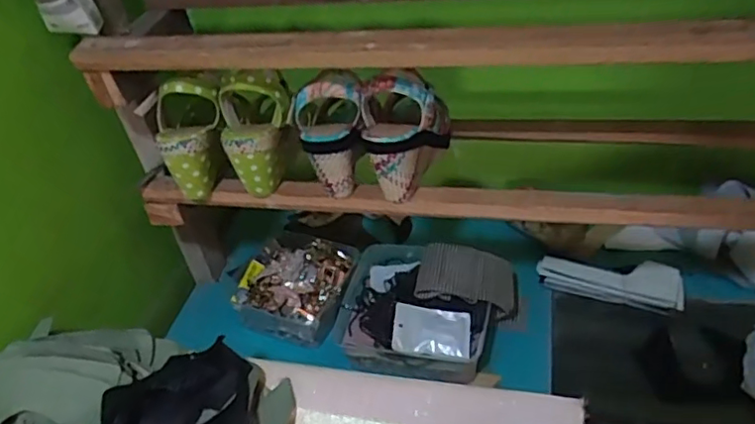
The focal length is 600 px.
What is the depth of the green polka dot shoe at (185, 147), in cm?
71.2
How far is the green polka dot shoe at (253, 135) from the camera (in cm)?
69.8
